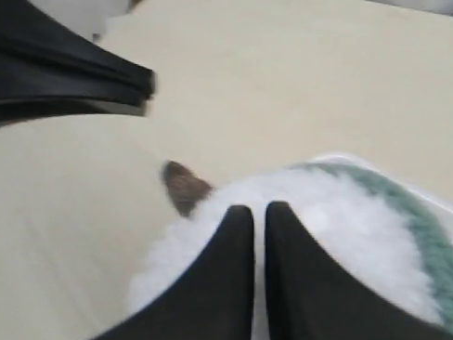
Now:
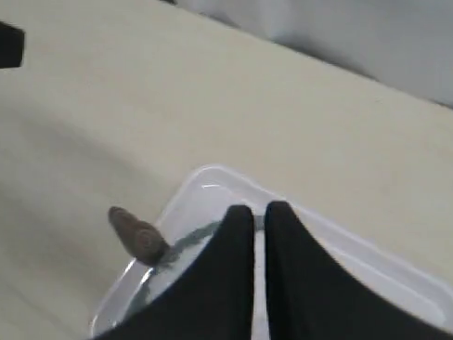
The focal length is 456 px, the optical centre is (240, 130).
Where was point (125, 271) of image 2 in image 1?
hidden
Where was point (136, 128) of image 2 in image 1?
[268, 114]
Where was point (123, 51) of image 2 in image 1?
[266, 43]
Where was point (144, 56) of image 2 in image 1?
[286, 45]
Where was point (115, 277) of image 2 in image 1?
hidden
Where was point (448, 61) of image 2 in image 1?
out of view
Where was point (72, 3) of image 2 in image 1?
[227, 6]
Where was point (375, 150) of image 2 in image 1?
out of view
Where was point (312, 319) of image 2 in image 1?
on the gripper
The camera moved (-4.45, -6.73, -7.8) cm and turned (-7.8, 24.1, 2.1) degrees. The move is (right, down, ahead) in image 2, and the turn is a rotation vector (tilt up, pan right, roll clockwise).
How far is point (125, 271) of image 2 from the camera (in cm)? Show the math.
Same point in image 1: hidden, so can't triangulate
Depth by eye ≈ 39.4 cm
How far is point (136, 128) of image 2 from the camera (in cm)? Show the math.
Same point in image 1: (268, 114)
Lens distortion: small
Without the rotation = (268, 114) rotated by (7.8, -24.1, -2.1) degrees = (65, 50)
Parallax in y = 50 - 128 = -78 px
Pixels from centre = 50 - 130 = -80 px
Depth = (focal length · move down - pixels from centre · move ahead) / parallax = (456 · (-6.73) - (-80) · (-7.8)) / (-78) = (-3068.88 - 624) / (-78) = -3692.88 / (-78) = 47.3 cm
